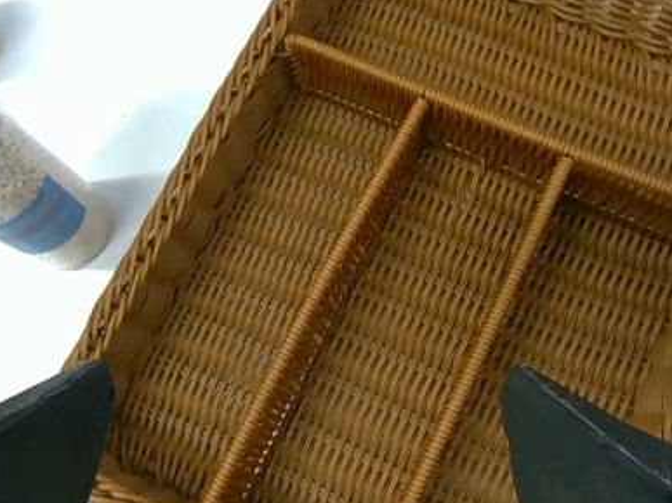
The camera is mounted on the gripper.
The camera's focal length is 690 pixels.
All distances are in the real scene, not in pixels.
Now find how far point (561, 250) is from point (645, 375).
=> about 8 centimeters
From where this photo was taken, how far away is point (645, 375)?
=> about 37 centimeters
How far from point (566, 85) is point (619, 403)?
=> about 20 centimeters
How far are point (603, 207) and point (313, 0) from each other?
=> about 21 centimeters
depth of point (561, 250)
=> about 40 centimeters
Find the distance between point (313, 0) and the camera.
=> about 42 centimeters
Say the depth of point (619, 403).
=> about 37 centimeters
